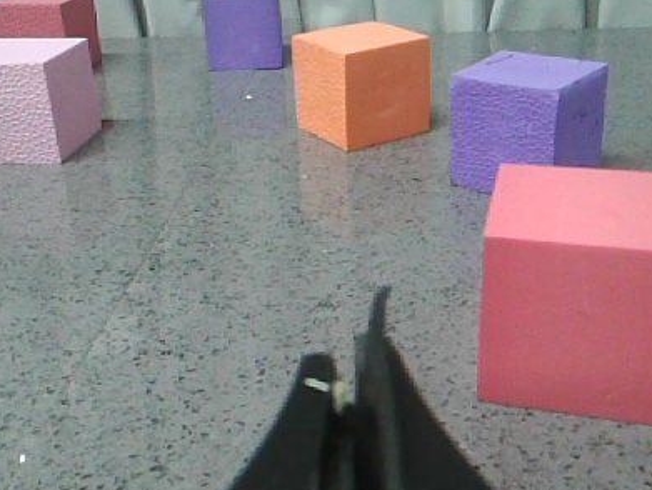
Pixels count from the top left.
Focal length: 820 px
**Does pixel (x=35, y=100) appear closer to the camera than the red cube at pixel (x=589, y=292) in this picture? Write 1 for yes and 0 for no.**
0

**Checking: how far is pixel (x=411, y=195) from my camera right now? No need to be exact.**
42 cm.

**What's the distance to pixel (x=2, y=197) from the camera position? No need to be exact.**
44 cm.

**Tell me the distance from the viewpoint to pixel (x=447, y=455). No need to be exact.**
9 cm.

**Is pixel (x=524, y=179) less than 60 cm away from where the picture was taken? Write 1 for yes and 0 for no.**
1

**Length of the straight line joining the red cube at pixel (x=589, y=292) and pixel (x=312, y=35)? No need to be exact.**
30 cm.

